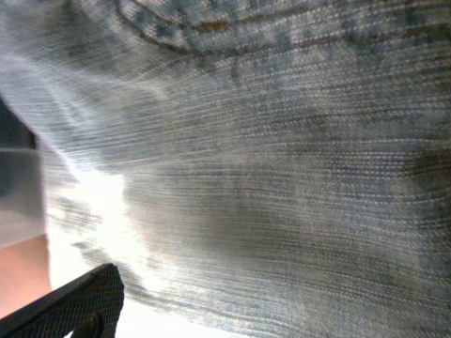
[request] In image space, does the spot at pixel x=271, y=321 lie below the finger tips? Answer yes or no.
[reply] yes
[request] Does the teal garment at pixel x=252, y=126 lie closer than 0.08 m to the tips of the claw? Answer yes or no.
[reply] yes
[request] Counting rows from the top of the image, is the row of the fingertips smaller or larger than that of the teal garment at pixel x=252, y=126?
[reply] larger
